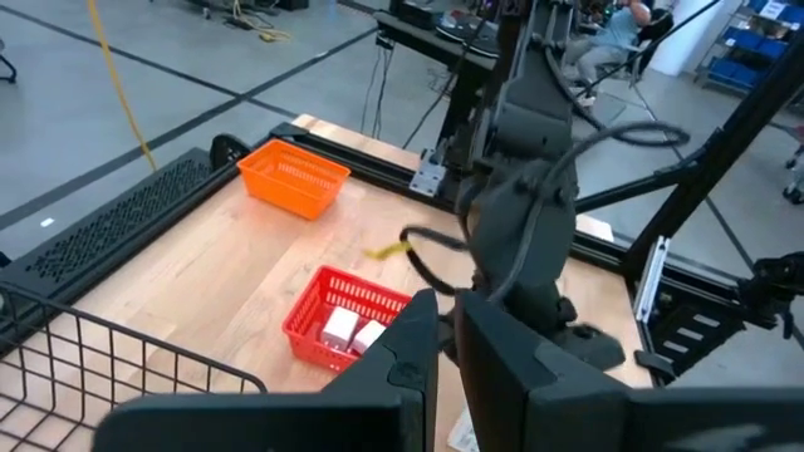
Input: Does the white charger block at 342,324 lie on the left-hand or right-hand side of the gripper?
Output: Left
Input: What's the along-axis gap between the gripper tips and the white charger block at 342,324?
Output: 32.6 centimeters
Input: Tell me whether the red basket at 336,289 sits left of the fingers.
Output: Yes
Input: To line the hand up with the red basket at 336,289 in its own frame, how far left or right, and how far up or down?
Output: Left by 10.0 centimeters / down by 19.5 centimeters
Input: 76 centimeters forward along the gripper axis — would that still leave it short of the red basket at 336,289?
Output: No
